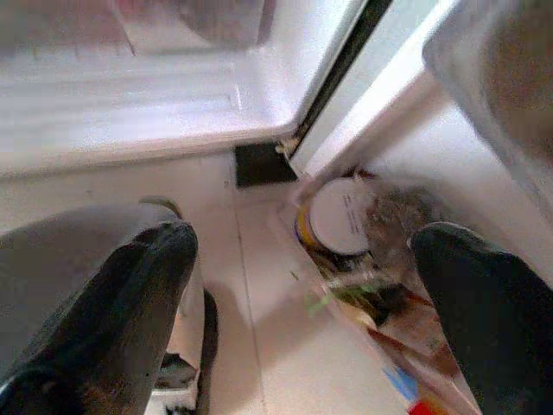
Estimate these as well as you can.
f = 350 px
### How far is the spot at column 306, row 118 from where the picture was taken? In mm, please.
408

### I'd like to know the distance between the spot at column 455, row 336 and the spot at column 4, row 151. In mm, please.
536

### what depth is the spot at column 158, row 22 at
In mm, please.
425

